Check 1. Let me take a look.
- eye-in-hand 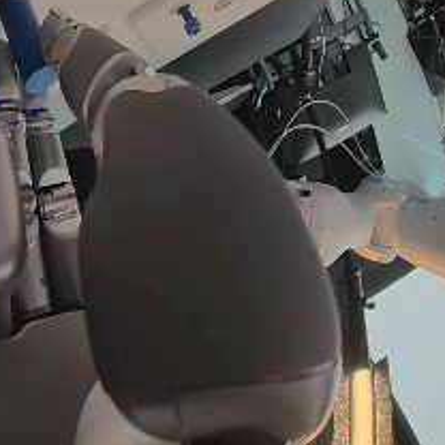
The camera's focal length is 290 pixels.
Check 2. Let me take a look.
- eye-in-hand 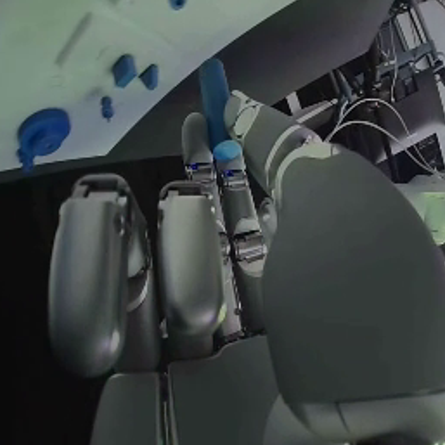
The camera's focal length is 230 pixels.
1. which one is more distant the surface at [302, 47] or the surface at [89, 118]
The surface at [302, 47]
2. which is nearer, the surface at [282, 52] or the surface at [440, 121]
The surface at [282, 52]
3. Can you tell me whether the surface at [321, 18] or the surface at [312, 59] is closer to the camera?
The surface at [321, 18]
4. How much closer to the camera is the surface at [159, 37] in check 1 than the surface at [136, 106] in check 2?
0.074 m
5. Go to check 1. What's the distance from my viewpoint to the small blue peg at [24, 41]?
0.088 m
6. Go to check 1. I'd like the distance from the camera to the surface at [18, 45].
0.088 m
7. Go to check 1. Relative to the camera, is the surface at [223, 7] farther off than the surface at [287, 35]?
No
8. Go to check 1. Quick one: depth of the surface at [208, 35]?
0.312 m
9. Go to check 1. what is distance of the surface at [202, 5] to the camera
0.218 m
